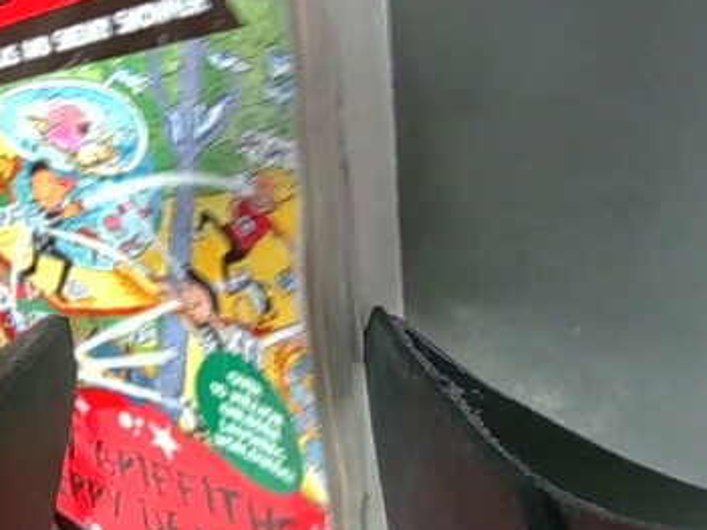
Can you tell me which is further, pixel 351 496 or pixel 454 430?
pixel 351 496

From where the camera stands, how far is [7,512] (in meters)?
0.097

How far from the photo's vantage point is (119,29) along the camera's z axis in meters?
0.136

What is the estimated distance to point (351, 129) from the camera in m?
0.131

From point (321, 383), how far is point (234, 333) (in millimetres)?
20

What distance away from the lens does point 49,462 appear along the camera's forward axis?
122 mm

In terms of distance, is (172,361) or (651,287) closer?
(651,287)

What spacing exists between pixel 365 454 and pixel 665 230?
2.69 inches

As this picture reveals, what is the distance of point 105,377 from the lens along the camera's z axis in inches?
7.16

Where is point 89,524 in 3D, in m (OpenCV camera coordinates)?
(-0.073, 0.072, 0.214)

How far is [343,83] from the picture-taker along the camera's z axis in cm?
12.5

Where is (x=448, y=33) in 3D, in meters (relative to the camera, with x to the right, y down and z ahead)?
(0.016, -0.039, 0.134)

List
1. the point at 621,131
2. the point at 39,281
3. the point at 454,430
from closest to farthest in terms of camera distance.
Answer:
the point at 454,430 < the point at 621,131 < the point at 39,281

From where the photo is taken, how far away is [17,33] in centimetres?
15.0

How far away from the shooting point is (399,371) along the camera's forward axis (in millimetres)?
123

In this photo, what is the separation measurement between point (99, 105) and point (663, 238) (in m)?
0.102

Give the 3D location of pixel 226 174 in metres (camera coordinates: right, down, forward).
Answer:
(-0.022, -0.016, 0.136)

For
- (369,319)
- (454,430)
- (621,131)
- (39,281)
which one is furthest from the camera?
(39,281)

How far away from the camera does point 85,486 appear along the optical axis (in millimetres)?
208

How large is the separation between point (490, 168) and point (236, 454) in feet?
0.256

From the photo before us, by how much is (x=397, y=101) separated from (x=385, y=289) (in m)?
0.035

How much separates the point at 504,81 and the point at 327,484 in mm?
80

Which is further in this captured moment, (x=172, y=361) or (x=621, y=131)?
(x=172, y=361)
